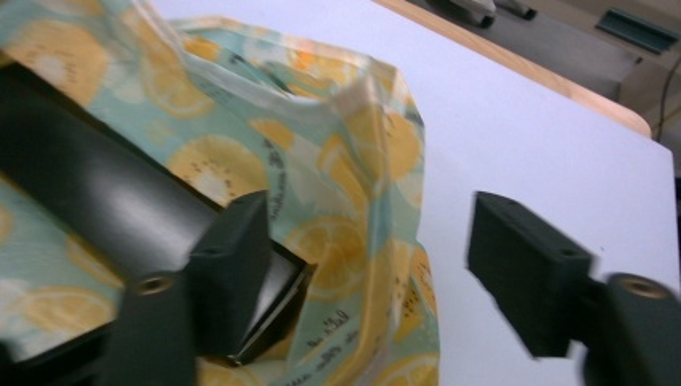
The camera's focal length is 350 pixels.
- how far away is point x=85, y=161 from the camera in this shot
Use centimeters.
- around 15.2 centimeters
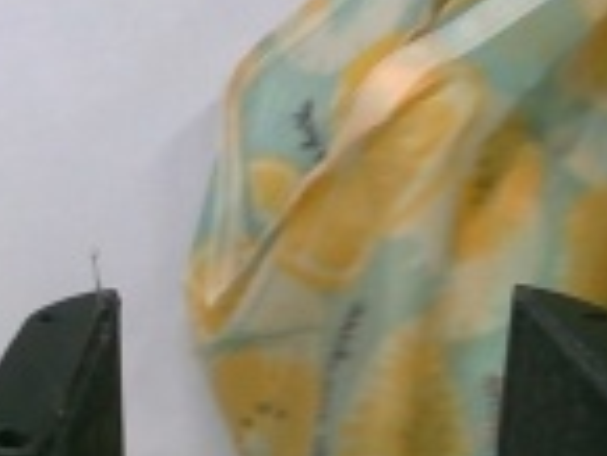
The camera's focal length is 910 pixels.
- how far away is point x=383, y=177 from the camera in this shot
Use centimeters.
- around 15.8 centimeters
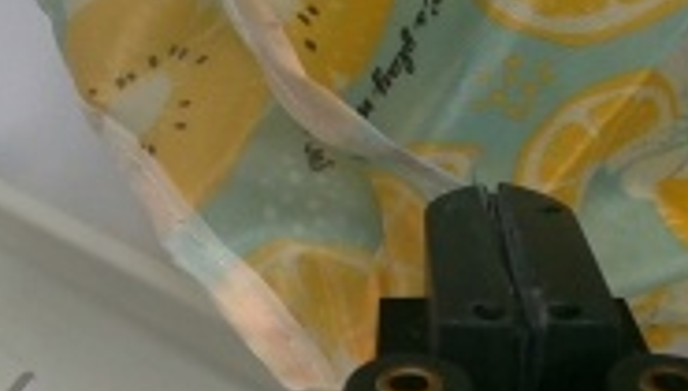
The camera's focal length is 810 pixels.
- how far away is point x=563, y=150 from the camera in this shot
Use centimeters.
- around 12.2 centimeters
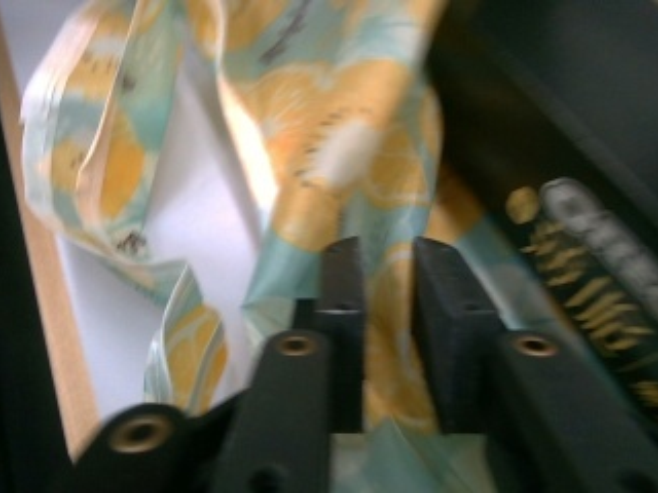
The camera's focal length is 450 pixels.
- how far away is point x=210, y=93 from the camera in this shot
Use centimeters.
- around 17.2 centimeters
